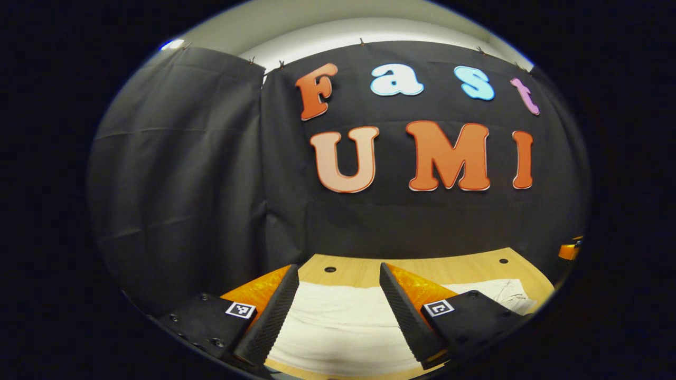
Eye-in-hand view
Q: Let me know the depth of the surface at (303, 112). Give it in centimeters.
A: 73 centimeters
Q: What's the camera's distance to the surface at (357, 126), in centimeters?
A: 65 centimeters
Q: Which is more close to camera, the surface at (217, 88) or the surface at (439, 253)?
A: The surface at (217, 88)
